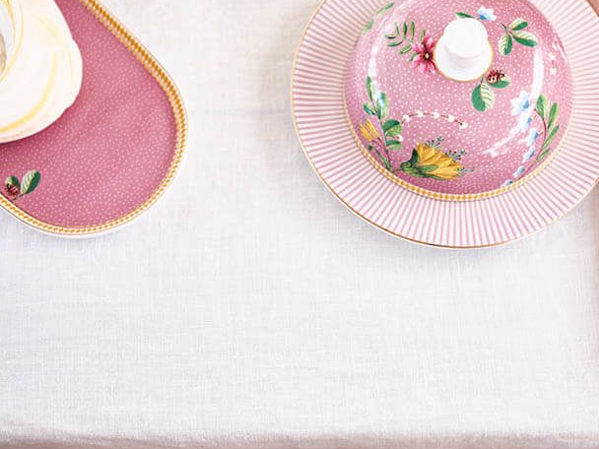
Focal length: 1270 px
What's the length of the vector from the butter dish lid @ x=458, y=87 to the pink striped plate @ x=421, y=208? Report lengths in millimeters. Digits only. 71
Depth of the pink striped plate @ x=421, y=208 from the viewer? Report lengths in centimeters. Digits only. 63.3
